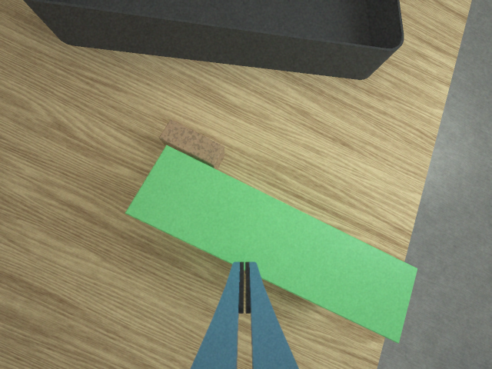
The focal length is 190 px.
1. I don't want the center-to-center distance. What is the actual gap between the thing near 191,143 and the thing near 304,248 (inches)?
approximately 0.4 inches
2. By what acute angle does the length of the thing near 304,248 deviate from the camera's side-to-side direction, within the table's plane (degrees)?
approximately 25°
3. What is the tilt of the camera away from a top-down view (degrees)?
approximately 12°
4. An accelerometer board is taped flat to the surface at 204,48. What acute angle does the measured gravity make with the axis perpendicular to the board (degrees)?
approximately 90°
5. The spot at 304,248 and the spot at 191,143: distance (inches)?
approximately 5.2 inches
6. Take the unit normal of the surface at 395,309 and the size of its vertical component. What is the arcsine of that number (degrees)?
approximately 90°
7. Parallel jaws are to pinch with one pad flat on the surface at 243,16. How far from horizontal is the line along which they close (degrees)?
approximately 90°
